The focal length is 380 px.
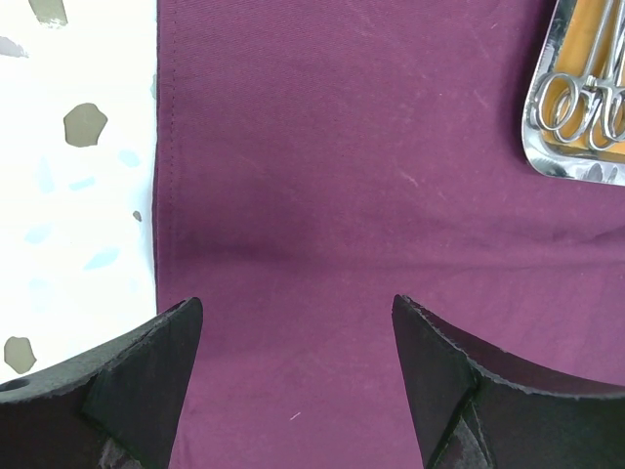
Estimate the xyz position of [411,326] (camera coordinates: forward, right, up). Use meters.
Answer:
(0.121, 0.029, -0.028)

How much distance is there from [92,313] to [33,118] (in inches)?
3.46

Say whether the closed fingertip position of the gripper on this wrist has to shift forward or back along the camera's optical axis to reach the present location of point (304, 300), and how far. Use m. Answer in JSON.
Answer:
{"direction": "forward", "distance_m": 0.058}

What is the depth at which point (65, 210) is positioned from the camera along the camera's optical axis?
159 mm

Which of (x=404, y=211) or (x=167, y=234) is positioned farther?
(x=404, y=211)

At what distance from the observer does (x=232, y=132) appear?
164 millimetres

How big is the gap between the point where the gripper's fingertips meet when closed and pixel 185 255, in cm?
6.5

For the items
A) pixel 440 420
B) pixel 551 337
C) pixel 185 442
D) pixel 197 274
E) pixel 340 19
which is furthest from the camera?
pixel 551 337

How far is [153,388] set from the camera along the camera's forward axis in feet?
0.334

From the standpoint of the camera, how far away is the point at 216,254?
182mm

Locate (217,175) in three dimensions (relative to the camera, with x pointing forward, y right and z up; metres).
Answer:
(0.169, -0.045, 0.028)

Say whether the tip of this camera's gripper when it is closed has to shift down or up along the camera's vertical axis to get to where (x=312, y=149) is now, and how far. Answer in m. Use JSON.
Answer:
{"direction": "up", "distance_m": 0.065}

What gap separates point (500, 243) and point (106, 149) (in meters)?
0.214

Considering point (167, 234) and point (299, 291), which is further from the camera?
point (299, 291)

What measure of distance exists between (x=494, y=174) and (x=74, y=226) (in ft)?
0.687

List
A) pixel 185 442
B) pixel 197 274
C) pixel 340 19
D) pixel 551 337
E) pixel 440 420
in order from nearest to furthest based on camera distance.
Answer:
pixel 440 420, pixel 340 19, pixel 197 274, pixel 185 442, pixel 551 337

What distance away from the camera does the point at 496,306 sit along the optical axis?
254 mm

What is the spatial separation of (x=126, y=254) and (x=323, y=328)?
0.362 ft

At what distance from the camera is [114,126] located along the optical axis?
0.500 feet

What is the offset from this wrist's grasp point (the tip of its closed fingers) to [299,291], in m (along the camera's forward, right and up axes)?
(0.055, -0.002, -0.004)

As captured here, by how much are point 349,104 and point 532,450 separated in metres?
0.150

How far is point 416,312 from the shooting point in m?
0.121

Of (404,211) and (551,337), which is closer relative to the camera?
(404,211)

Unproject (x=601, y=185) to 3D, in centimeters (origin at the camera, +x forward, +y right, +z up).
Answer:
(23.4, 17.5, 3.3)

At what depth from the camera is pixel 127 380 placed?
0.087 meters

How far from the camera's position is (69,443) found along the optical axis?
0.067 metres
